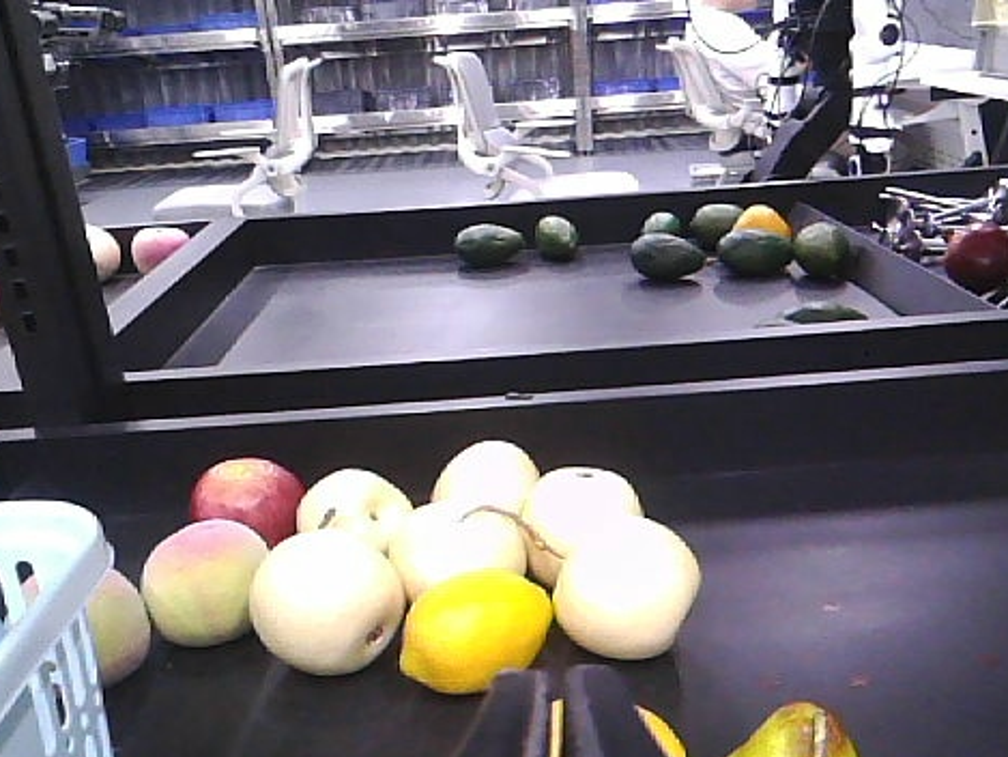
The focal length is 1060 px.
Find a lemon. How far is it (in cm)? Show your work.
Pixel: (478, 624)
Endpoints: (402, 632), (546, 632)
Span in the image = 546 − 402 = 144 px
Real span ≈ 8.0 cm
Depth = focal length × real span ÷ span in the image = 1060 × 8.0 ÷ 144 = 58.9 cm
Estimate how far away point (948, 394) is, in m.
0.824
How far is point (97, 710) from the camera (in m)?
0.486
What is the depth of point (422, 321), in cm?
127.6
